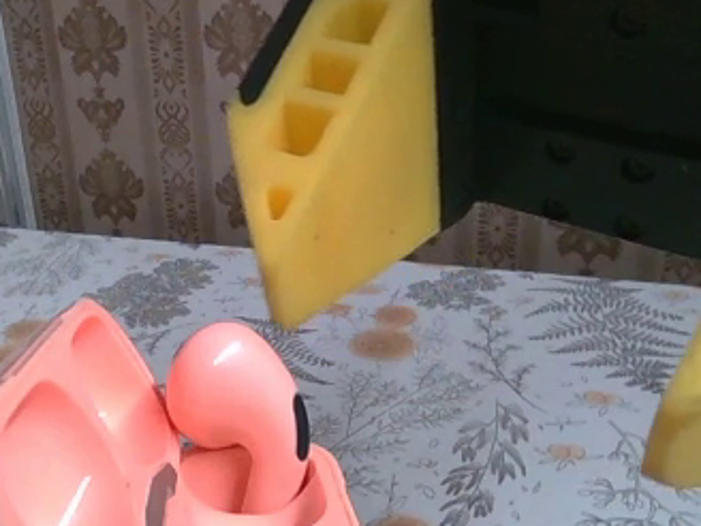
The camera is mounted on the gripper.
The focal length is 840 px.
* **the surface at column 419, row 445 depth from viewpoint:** 429 mm
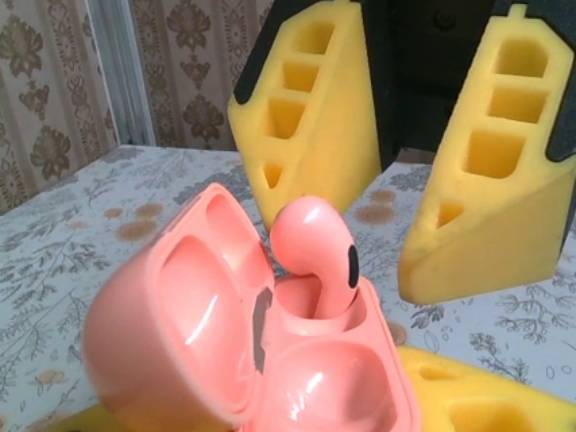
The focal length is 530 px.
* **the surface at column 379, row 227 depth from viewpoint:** 502 mm
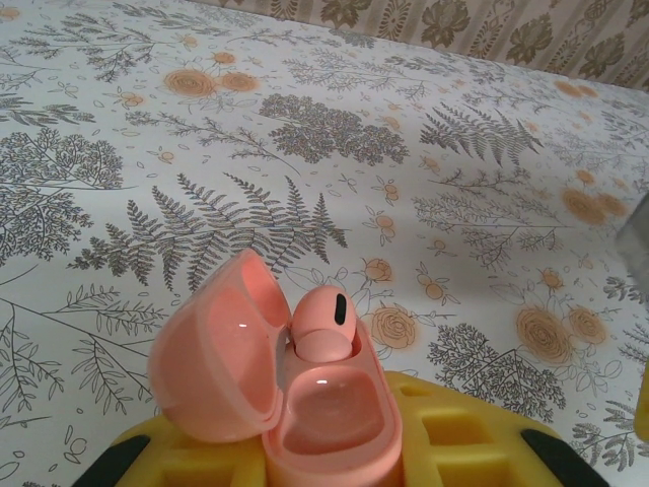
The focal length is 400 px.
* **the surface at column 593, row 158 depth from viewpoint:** 432 mm
